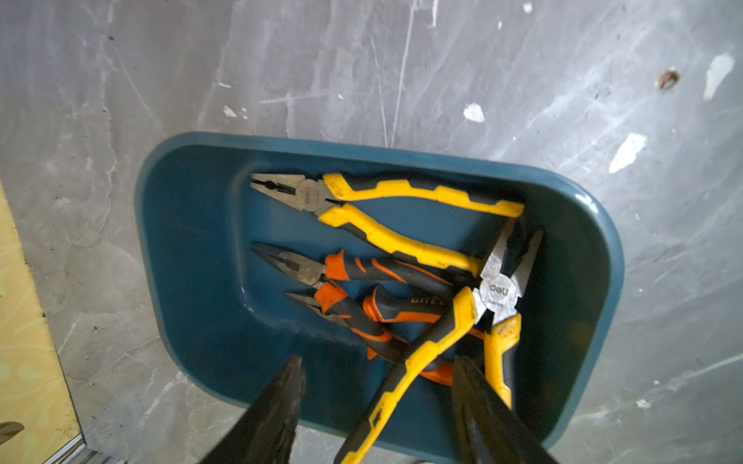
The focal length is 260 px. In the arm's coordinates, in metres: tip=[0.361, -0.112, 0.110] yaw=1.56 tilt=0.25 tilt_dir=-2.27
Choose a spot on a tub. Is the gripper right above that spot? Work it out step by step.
Tub: pixel (180, 241)
Going straight down, the gripper lands at: (398, 265)
Gap right in the image: about -0.141 m
Gap up in the image: about 0.016 m
Image right, in the arm's axes = (cos(yaw), sin(yaw)) = (cos(1.56), sin(1.56)) = (0.011, 1.000)
Image up, in the arm's axes = (-sin(yaw), cos(yaw)) = (-1.000, 0.011)
Move = gap right * image right + gap up * image up = -0.141 * (0.011, 1.000) + 0.016 * (-1.000, 0.011) = (-0.018, -0.141) m
Goal = tip + move = (0.361, -0.112) + (-0.018, -0.141) = (0.343, -0.253) m
Distance to move = sqrt((-0.018)^2 + (-0.141)^2) = 0.142 m
Lined up (within 0.02 m)? 0.142 >= 0.02, so no
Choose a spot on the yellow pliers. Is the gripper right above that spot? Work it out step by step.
Yellow pliers: pixel (498, 290)
Going straight down, the gripper lands at: (398, 265)
Gap right in the image: about 0.059 m
Gap up in the image: about -0.002 m
Image right, in the arm's axes = (cos(yaw), sin(yaw)) = (cos(1.56), sin(1.56)) = (0.011, 1.000)
Image up, in the arm's axes = (-sin(yaw), cos(yaw)) = (-1.000, 0.011)
Move = gap right * image right + gap up * image up = 0.059 * (0.011, 1.000) + (-0.002) * (-1.000, 0.011) = (0.003, 0.059) m
Goal = tip + move = (0.361, -0.112) + (0.003, 0.059) = (0.364, -0.053) m
Distance to move = sqrt(0.003^2 + 0.059^2) = 0.059 m
Lined up (within 0.02 m)? 0.059 >= 0.02, so no
